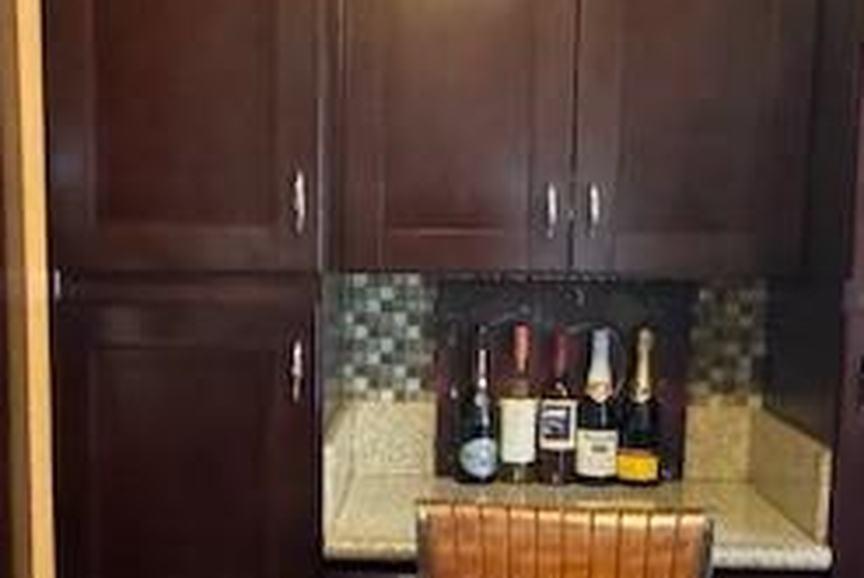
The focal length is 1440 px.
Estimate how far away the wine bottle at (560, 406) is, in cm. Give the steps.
Opposite edges: (558, 328), (558, 484)
Physical size: about 30.4 cm
Apparent size = 484 - 328 = 156 px
Depth = focal length * physical size / apparent size = 1440 * 30.4 / 156 = 280.6 cm
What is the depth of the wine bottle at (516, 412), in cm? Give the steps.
Opposite edges: (518, 321), (518, 483)
Physical size: about 31.6 cm
Apparent size = 483 - 321 = 162 px
Depth = focal length * physical size / apparent size = 1440 * 31.6 / 162 = 280.9 cm
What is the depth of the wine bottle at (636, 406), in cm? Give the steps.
Opposite edges: (639, 327), (638, 486)
Physical size: about 31.4 cm
Apparent size = sqrt((639 - 638)^2 + (486 - 327)^2) = 159 px
Depth = focal length * physical size / apparent size = 1440 * 31.4 / 159 = 284.4 cm
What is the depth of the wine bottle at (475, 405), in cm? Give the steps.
Opposite edges: (477, 328), (476, 484)
Physical size: about 30.6 cm
Apparent size = sqrt((477 - 476)^2 + (484 - 328)^2) = 156 px
Depth = focal length * physical size / apparent size = 1440 * 30.6 / 156 = 282.5 cm
